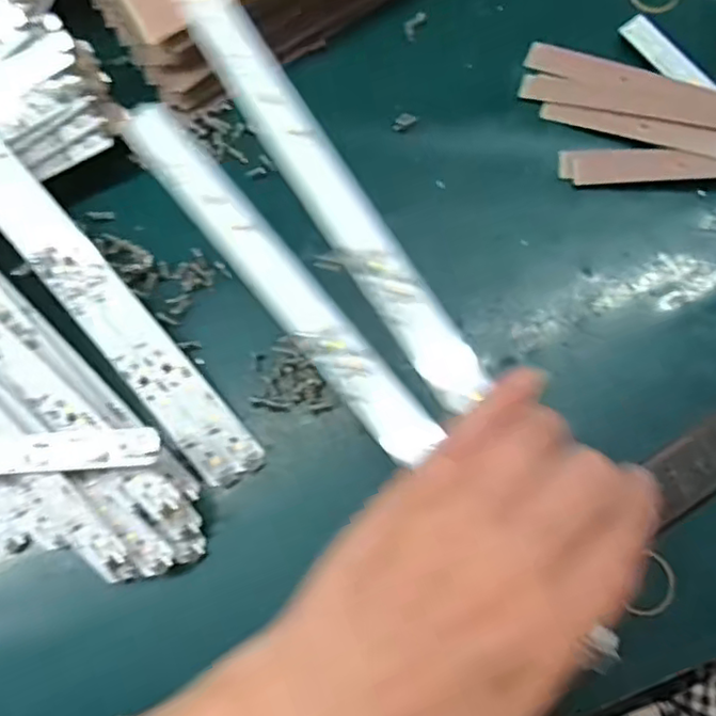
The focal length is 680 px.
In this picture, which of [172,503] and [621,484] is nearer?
[621,484]

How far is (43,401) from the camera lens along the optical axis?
1.142ft

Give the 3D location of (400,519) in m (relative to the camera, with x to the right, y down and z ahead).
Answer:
(0.014, 0.051, 0.216)

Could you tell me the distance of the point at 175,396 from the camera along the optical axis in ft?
1.191

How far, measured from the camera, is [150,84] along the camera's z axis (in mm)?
411

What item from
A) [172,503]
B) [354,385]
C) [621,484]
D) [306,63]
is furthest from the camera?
[306,63]

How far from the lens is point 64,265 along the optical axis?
14.42 inches

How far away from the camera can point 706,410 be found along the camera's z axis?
13.17 inches

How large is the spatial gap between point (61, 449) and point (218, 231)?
0.455 ft

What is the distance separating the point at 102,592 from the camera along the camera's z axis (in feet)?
1.150

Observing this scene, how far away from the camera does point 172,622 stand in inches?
13.75

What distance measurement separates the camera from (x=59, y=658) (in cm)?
34.8

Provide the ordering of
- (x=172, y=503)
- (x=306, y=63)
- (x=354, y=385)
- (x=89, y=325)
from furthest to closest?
(x=306, y=63), (x=89, y=325), (x=172, y=503), (x=354, y=385)

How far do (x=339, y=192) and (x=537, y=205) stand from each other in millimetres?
156

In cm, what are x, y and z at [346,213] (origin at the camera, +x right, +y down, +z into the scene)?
(-0.4, -5.7, 26.7)

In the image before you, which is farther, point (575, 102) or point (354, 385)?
point (575, 102)

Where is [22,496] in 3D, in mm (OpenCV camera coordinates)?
(-171, 71, 363)

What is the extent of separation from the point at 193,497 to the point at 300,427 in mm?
65

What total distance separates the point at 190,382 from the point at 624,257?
0.246 m

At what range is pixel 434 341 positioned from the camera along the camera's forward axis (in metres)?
0.252

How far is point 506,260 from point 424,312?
13.6 centimetres

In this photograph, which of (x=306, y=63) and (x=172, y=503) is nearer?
(x=172, y=503)

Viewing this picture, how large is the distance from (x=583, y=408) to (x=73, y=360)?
0.265 metres
